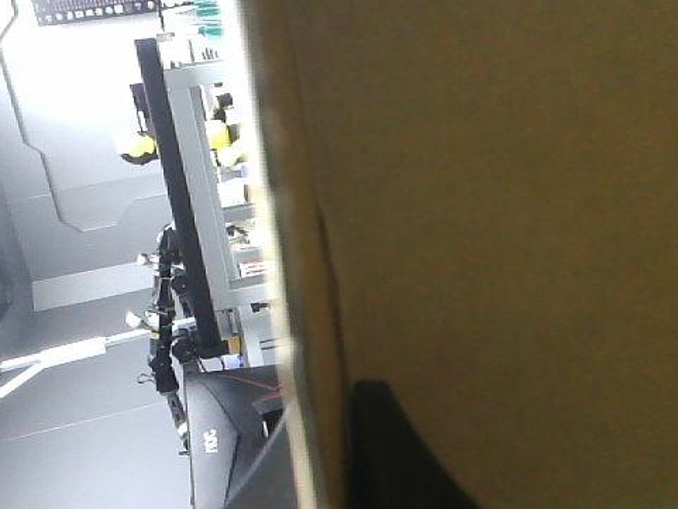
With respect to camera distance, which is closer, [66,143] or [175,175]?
[175,175]

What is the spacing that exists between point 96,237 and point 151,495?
1604mm

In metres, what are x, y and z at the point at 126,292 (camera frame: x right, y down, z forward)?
(-1.151, 0.206, 3.778)

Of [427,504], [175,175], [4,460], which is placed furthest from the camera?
[4,460]

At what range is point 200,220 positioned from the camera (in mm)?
1375

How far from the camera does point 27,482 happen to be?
278.0 cm

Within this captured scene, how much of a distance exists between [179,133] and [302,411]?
1309mm

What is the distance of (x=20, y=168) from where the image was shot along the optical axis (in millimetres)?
3672

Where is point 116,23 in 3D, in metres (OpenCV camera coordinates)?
(-1.204, -1.253, 3.790)

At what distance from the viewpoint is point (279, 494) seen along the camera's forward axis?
82 millimetres

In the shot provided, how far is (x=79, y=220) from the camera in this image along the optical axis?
3757 mm

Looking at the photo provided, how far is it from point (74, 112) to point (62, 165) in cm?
29.1

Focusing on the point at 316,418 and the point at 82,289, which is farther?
the point at 82,289

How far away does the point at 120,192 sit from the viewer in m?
3.798

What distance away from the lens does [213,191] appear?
1377mm

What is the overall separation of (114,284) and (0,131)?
97.3cm

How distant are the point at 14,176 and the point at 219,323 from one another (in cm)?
271.2

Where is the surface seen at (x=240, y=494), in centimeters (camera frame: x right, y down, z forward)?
(-1.2, 2.8, 8.3)

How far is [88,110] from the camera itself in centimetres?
373.2

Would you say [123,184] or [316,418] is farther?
[123,184]

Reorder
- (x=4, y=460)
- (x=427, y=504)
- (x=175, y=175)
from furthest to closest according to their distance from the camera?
(x=4, y=460), (x=175, y=175), (x=427, y=504)

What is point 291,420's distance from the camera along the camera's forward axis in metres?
0.099

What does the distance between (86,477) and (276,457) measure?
3.000m
